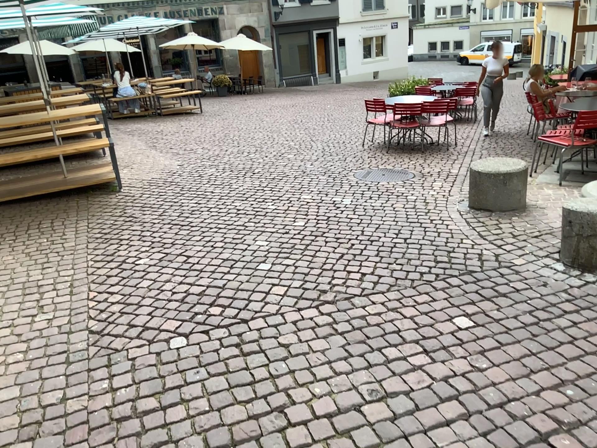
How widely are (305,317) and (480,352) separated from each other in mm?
944

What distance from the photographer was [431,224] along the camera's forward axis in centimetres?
427

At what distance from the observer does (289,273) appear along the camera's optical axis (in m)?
3.40

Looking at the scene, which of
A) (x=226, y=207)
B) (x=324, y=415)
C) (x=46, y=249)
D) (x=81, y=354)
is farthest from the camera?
(x=226, y=207)

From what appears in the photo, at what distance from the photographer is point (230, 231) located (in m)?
4.29

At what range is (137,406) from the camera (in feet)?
7.17

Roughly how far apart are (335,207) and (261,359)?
2.59 metres

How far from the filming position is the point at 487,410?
2.02m

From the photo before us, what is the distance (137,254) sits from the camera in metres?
3.88

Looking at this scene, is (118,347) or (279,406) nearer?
(279,406)

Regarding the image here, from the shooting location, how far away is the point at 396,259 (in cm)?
357

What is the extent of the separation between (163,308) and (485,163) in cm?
319

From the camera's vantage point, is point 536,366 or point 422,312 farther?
point 422,312

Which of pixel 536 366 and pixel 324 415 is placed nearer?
pixel 324 415

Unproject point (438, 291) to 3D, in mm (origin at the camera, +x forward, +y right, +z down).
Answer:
(3047, 894, 415)

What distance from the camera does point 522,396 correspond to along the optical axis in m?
2.09

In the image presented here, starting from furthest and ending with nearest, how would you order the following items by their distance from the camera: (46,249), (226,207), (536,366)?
(226,207) → (46,249) → (536,366)

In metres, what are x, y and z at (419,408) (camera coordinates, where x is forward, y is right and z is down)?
(2.05, 0.52, 0.76)

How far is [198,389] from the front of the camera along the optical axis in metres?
2.26

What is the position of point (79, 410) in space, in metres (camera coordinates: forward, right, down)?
(2.19, -0.95, 0.83)

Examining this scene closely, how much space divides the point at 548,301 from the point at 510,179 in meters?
1.80

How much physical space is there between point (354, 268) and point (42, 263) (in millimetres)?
2396

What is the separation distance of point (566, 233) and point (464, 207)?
1.48m
